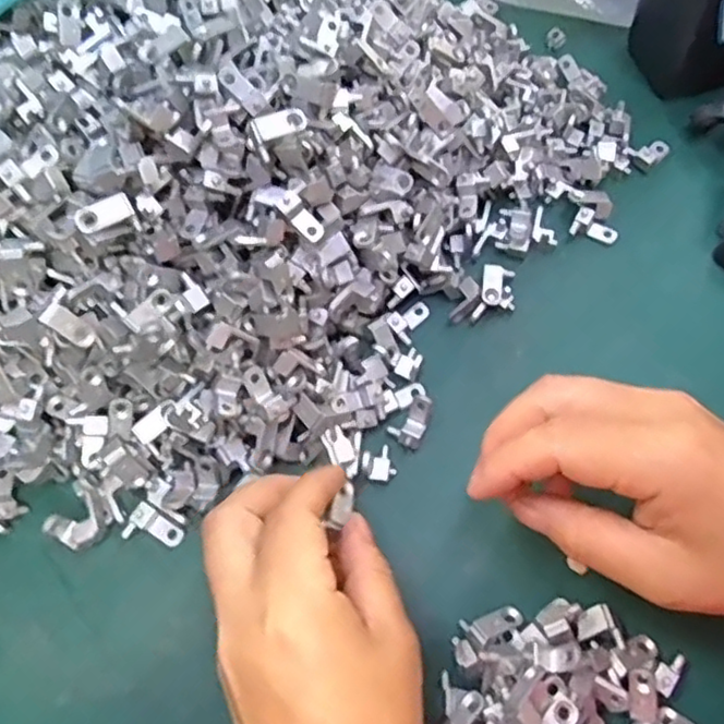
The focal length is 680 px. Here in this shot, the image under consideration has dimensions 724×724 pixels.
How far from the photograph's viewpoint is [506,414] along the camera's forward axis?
10.19 inches

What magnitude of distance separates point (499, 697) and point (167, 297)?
0.685 feet

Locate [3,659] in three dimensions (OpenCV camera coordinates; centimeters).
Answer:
(-15.3, 12.7, 31.8)

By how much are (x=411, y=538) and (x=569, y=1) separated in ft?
1.061

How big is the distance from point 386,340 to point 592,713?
0.581ft

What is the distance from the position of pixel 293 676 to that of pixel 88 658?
13.5 centimetres

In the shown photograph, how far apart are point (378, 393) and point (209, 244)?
101 mm

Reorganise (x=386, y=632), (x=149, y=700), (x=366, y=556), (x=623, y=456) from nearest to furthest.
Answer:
(x=623, y=456)
(x=386, y=632)
(x=366, y=556)
(x=149, y=700)

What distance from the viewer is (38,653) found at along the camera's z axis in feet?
1.039

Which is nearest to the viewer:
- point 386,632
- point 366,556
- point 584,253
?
point 386,632

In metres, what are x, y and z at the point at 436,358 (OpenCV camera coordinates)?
(0.038, -0.003, 0.338)

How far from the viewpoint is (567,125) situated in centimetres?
36.7

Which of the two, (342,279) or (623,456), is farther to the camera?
(342,279)

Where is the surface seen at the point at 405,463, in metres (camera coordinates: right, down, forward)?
(0.021, 0.046, 0.321)

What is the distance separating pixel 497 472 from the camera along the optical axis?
245mm

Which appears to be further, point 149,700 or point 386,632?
point 149,700

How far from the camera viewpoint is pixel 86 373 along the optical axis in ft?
1.022

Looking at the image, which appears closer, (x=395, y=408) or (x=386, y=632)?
(x=386, y=632)

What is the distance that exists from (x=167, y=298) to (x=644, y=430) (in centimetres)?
20.0

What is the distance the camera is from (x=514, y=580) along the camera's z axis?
0.301m

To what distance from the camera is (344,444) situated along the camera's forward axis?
1.024ft

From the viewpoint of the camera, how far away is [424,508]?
0.315 meters

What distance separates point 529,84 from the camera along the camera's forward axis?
372 mm
